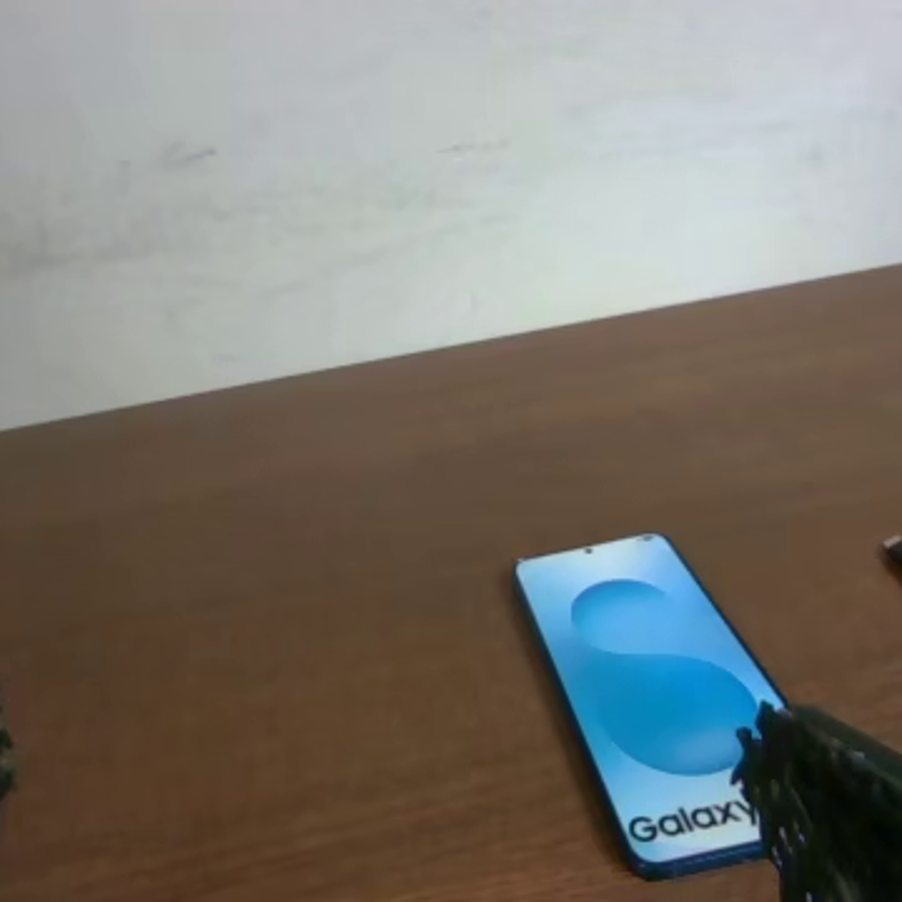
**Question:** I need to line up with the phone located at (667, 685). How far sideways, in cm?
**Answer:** 10.5 centimetres to the right

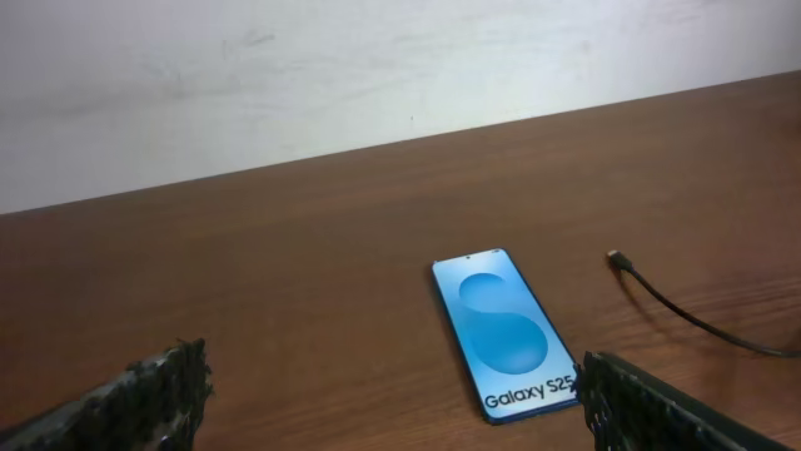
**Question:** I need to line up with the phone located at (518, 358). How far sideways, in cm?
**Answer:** 8.7 centimetres to the right

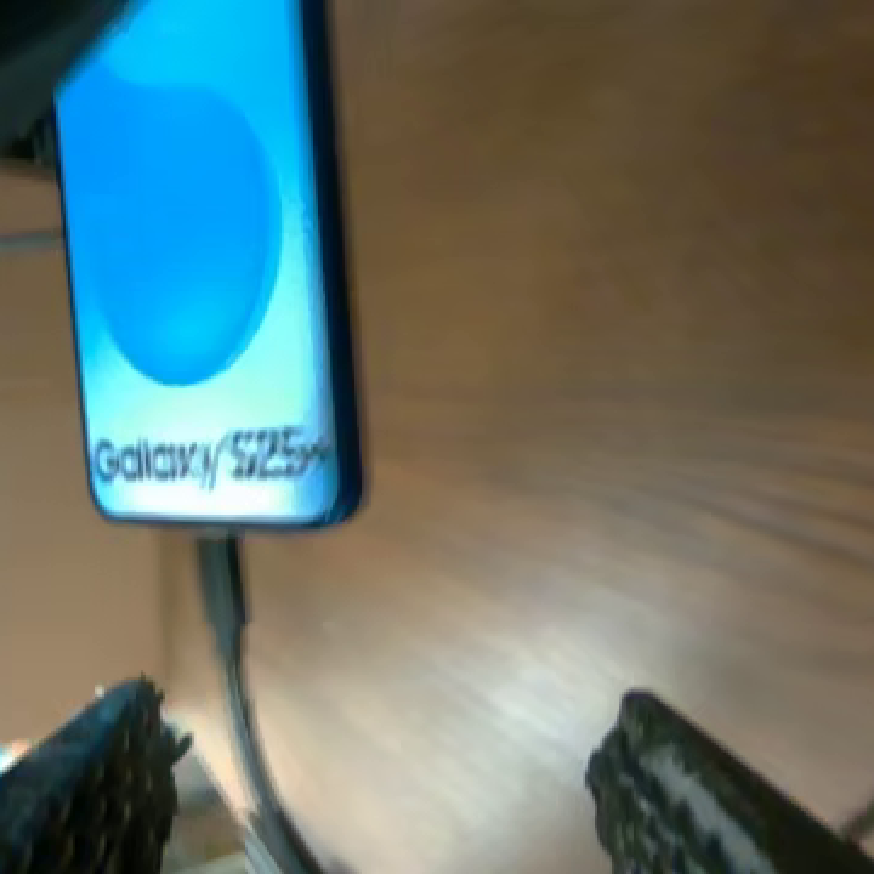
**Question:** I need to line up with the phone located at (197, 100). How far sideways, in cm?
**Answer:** 3.1 centimetres to the left

